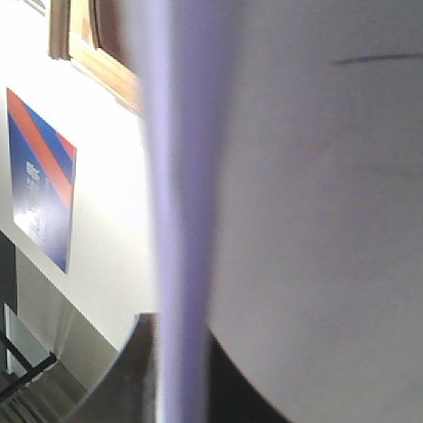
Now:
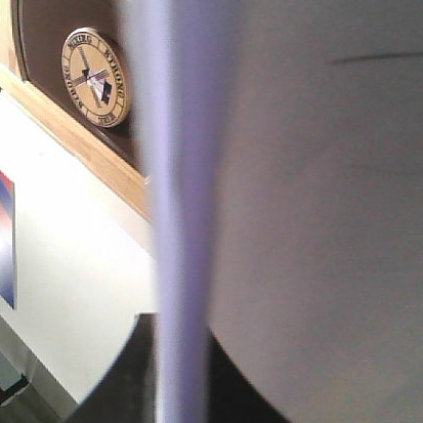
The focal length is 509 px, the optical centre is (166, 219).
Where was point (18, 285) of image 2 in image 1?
[72, 250]
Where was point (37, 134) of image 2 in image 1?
[105, 99]
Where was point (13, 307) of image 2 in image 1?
[65, 271]
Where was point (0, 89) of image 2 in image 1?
[70, 58]
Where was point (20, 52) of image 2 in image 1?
[95, 20]
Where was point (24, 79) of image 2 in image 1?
[96, 46]
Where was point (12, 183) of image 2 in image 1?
[75, 149]
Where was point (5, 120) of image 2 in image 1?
[72, 88]
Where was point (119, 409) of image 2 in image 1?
on the gripper
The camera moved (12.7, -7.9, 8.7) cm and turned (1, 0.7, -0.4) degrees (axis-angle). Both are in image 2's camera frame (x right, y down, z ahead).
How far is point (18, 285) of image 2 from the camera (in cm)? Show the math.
Match in image 1: (72, 250)
Lens distortion: small
With the camera's turn undone = (72, 250) rotated by (-1, -0.7, 0.4) degrees = (65, 258)
Shift in x = 65 - 18 = 47 px
Pixels from centre = 65 - 166 = -101 px
Depth = (focal length × move right - pixels from centre × move ahead) / shift = (509 × 12.7 - (-101) × 8.7) / 47 = (6464.3 - (-878.7)) / 47 = 7343 / 47 = 156.2 cm
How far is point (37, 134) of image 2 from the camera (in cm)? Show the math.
Match in image 1: (105, 99)
Lens distortion: small
With the camera's turn undone = (105, 99) rotated by (-1, -0.7, 0.4) degrees = (100, 108)
Shift in x = 100 - 37 = 63 px
Pixels from centre = 100 - 166 = -66 px
Depth = (focal length × move right - pixels from centre × move ahead) / shift = (509 × 12.7 - (-66) × 8.7) / 63 = (6464.3 - (-574.2)) / 63 = 7038.5 / 63 = 111.7 cm
